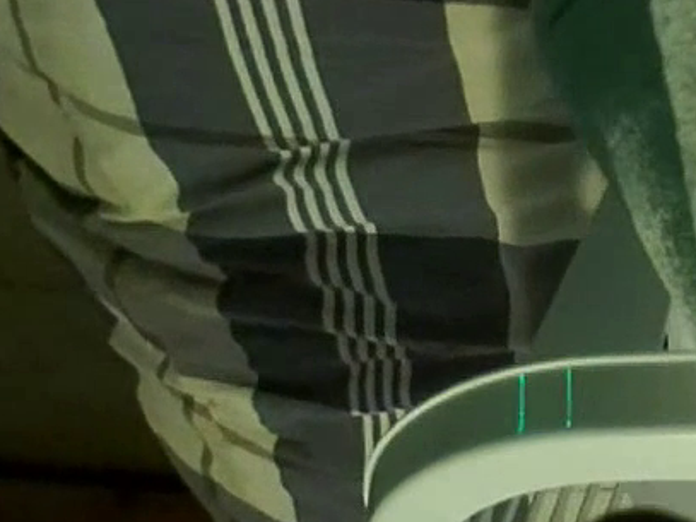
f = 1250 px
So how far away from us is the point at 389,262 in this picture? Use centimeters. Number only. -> 62.6
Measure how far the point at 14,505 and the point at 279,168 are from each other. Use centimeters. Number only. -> 196.3
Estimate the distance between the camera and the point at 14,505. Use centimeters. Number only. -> 242.2
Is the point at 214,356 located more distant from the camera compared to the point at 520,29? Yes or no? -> Yes
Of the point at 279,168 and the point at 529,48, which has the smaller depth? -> point at 529,48
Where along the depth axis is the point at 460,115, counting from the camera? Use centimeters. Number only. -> 53.1
